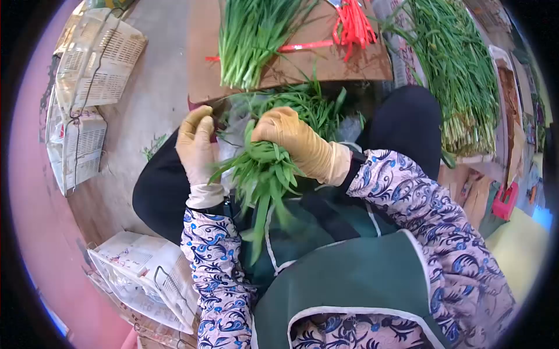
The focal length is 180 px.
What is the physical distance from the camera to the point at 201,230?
23.7 centimetres

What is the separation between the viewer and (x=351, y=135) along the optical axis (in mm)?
533

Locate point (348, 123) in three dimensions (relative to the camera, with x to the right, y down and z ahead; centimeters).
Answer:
(21.4, -15.0, 56.2)

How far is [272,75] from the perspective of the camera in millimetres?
413

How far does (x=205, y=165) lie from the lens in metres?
0.24

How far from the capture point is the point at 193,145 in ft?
0.79

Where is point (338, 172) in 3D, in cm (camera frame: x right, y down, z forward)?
(7.6, 0.5, 24.6)

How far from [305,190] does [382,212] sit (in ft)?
0.59

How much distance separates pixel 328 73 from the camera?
0.41 metres

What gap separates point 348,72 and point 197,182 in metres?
0.44

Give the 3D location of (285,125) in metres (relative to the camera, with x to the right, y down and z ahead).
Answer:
(0.002, -0.055, 0.228)

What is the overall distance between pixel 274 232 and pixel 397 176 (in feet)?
0.72

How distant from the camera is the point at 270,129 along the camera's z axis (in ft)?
0.73

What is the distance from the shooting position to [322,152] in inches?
9.56

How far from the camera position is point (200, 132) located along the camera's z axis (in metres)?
0.25

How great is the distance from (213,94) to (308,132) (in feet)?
1.07

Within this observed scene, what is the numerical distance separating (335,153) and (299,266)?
0.16 meters
